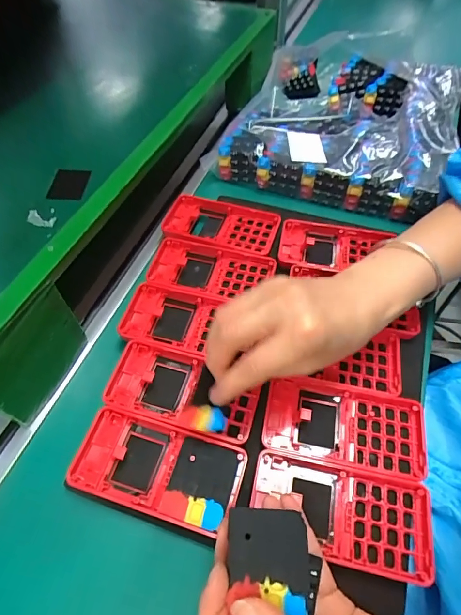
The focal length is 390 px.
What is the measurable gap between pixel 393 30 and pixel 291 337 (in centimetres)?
122.0

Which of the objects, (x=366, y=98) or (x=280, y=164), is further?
(x=366, y=98)

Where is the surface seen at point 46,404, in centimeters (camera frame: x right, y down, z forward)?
(-16.1, 8.4, 34.0)

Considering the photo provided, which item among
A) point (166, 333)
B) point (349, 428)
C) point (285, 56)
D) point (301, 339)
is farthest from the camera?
point (285, 56)

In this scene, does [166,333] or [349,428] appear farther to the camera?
[166,333]

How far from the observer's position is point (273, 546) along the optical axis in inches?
8.69

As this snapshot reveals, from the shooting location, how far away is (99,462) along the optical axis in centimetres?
29.8

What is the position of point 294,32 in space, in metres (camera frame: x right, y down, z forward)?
(0.159, -0.683, 0.968)

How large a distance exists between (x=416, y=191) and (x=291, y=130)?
6.92 inches

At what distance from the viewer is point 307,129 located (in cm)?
51.0

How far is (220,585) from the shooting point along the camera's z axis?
0.208 meters

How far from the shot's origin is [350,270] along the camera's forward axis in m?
0.309

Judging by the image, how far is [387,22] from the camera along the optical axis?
1.051 meters

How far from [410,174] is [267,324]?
310 millimetres

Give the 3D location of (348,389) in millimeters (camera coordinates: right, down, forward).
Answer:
(97, 67, 320)

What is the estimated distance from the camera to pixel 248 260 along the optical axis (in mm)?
407

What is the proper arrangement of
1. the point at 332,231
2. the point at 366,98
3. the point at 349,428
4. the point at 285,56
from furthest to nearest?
the point at 285,56 > the point at 366,98 > the point at 332,231 > the point at 349,428

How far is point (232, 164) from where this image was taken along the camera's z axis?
0.488 metres

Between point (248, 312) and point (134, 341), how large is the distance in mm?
131

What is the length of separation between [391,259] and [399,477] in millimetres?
166

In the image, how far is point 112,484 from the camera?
0.946 feet

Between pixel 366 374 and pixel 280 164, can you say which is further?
pixel 280 164

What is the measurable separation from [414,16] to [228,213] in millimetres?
1045
